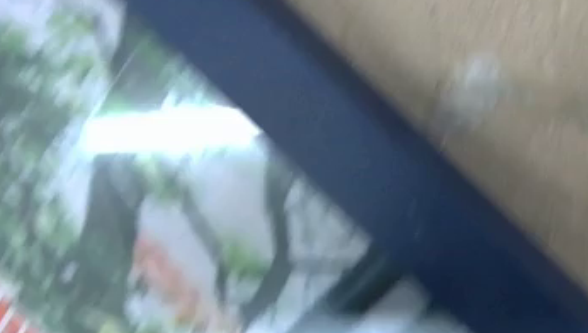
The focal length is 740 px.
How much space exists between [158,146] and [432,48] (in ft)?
0.223

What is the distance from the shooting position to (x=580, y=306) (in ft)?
0.500

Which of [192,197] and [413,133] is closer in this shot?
[413,133]

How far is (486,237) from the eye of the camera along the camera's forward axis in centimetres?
15.6

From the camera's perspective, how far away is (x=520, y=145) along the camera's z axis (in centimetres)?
15.5

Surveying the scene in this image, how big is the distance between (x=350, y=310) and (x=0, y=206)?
0.095 m

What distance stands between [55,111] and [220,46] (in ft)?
0.161

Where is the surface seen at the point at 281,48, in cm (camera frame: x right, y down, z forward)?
(-0.2, -2.5, 16.6)

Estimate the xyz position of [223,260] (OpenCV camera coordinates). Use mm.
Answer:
(-17, 23, 188)

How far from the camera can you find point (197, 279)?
0.625ft

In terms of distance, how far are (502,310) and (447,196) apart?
0.028m

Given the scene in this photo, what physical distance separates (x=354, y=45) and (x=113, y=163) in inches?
2.57

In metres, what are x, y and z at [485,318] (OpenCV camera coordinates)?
(0.042, 0.034, 0.160)

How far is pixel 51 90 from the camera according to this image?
0.646ft

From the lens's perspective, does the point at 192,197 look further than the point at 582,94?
Yes

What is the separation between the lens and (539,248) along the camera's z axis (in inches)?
6.21

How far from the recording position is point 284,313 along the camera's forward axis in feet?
0.603

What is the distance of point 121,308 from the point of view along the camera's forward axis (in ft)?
0.656

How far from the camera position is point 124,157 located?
0.188 m

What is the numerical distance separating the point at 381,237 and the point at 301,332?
0.114ft
